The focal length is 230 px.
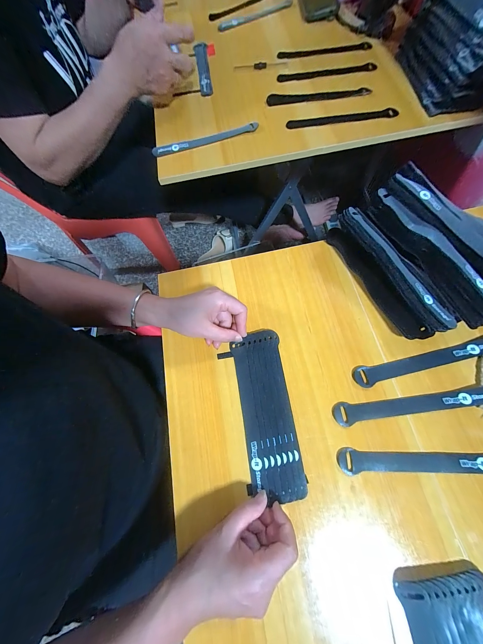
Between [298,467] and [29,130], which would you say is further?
[29,130]

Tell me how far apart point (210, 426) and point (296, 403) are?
0.376 ft

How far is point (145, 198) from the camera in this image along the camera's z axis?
25.02 inches

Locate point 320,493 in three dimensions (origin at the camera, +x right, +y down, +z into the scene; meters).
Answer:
(0.091, 0.198, 0.264)

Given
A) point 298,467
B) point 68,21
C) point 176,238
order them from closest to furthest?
point 298,467
point 68,21
point 176,238

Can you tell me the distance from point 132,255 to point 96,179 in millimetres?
485

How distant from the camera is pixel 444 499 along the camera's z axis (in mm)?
261

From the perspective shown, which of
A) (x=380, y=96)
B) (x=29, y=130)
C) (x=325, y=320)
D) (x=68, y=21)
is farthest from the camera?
(x=68, y=21)

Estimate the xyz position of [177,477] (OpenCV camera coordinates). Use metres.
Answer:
(-0.076, 0.187, 0.273)

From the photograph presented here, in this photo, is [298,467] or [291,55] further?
[291,55]

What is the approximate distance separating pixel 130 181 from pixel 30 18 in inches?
12.39

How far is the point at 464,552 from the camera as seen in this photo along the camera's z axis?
0.246m

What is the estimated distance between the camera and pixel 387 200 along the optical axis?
30.0cm

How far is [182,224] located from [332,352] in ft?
3.168

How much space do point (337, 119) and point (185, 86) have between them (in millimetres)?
327

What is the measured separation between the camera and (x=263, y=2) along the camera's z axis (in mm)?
691

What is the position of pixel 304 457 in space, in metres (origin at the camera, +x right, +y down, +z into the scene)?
(0.076, 0.164, 0.275)

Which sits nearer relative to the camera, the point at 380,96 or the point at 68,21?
the point at 380,96

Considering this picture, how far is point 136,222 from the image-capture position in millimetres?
726

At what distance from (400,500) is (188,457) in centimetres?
25.1

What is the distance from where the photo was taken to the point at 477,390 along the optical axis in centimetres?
29.5

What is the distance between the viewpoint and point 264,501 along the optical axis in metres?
0.247

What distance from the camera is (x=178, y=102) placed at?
19.33 inches
